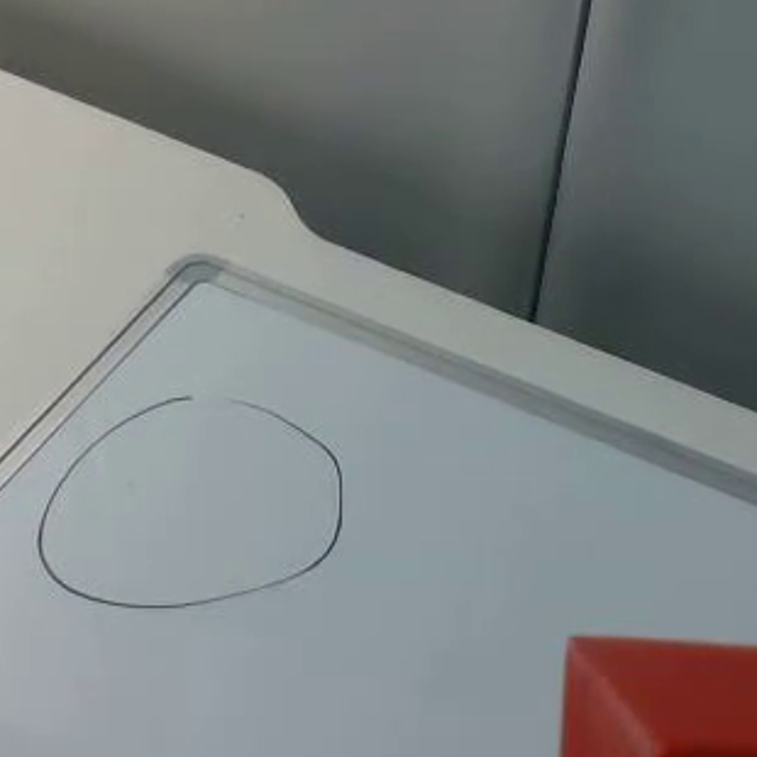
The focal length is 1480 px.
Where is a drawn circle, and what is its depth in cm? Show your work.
Location: (203, 499)
Opposite edges: (50, 501), (340, 501)
Size in the image = 340 - 50 = 290 px
True size ≈ 12.8 cm
Distance = focal length × true size / size in the image = 1480 × 12.8 / 290 = 65.3 cm
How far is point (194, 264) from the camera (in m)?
0.759
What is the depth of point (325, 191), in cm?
86.4
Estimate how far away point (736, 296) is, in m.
0.752
